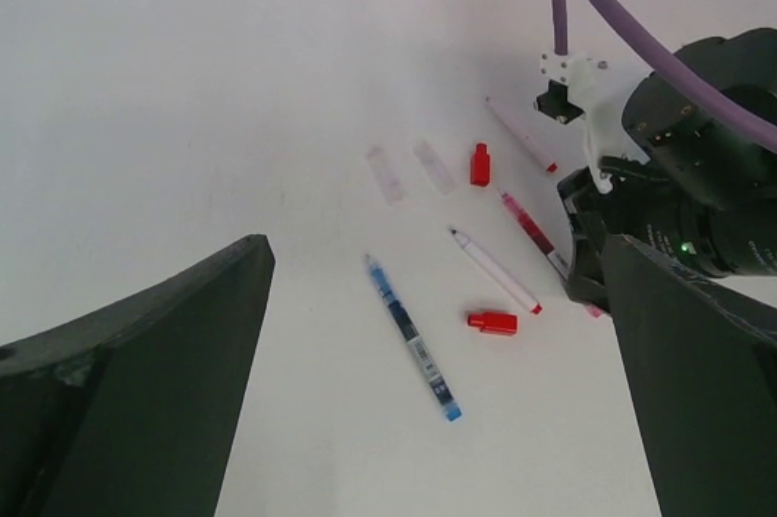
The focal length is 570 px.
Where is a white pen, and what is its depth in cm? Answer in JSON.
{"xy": [471, 249], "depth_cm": 42.0}
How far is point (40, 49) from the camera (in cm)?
41.4
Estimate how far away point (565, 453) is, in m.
0.377
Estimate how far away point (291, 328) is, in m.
0.371
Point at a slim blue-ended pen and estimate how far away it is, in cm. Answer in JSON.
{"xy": [452, 410], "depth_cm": 36.7}
